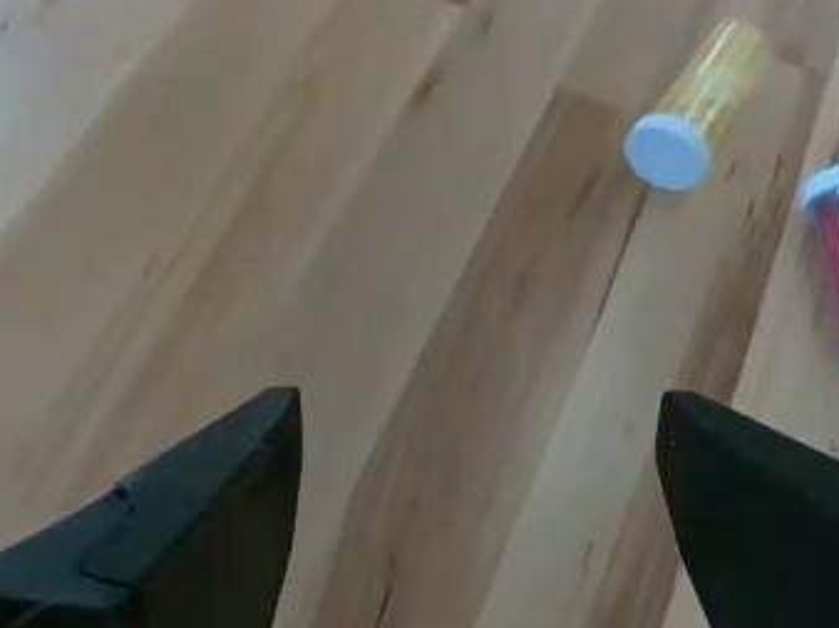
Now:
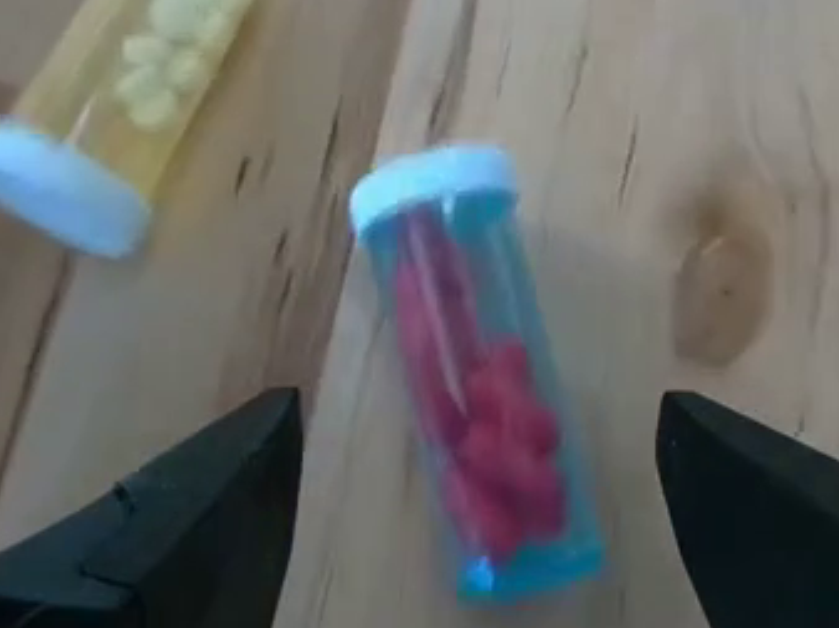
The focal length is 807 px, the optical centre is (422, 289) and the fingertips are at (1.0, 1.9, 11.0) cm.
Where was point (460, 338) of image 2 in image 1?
out of view
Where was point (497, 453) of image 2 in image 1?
out of view
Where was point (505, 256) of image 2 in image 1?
out of view
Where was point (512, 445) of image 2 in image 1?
out of view
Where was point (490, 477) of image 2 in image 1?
out of view
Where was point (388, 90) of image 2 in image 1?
[808, 146]
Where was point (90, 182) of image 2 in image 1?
[700, 143]
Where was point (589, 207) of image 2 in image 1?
out of view
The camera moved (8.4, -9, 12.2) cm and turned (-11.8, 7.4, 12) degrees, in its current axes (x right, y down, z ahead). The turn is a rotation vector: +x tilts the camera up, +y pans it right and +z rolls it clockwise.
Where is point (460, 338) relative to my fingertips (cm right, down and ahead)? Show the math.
Match in image 1: out of view, so can't triangulate
Estimated depth ≈ 12.0 cm
Right of the camera = (x - centre x) · depth / focal length = (460 - 422) · 12.0 / 807 = 0.6 cm
Down from the camera = (y - centre y) · depth / focal length = (338 - 289) · 12.0 / 807 = 0.7 cm
Offset = (right, down, depth) - fingertips = (0.6, 0.7, 12.0) - (1.0, 1.9, 11.0) = (-0.4, -1.2, 1.0) cm
Would the fingertips close on that exact spot? maybe
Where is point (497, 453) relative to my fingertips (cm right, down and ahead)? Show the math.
Match in image 1: out of view, so can't triangulate
Estimated depth ≈ 11.6 cm
Right of the camera = (x - centre x) · depth / focal length = (497 - 422) · 11.6 / 807 = 1.1 cm
Down from the camera = (y - centre y) · depth / focal length = (453 - 289) · 11.6 / 807 = 2.4 cm
Offset = (right, down, depth) - fingertips = (1.1, 2.4, 11.6) - (1.0, 1.9, 11.0) = (0.1, 0.5, 0.6) cm
Would the fingertips close on that exact spot? yes
